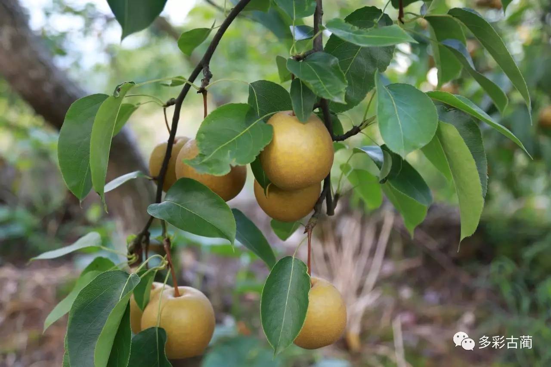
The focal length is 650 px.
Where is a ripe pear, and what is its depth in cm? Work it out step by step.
Location: (297, 151)
Edge pixels: (291, 189), (312, 113)
Apparent span = √((312 − 291)² + (189 − 113)²) = 79 px
True span ≈ 6.6 cm
Depth = focal length × true span / apparent span = 650 × 6.6 / 79 = 54.3 cm
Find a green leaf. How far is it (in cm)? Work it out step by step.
Location: (104, 137)
Edge pixels: (102, 202), (122, 84)
Apparent span = √((122 − 102)² + (202 − 84)²) = 120 px
True span ≈ 10.2 cm
Depth = focal length × true span / apparent span = 650 × 10.2 / 120 = 55.2 cm
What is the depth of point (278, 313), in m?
0.56
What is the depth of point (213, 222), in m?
0.58
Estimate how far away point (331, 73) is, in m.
0.53
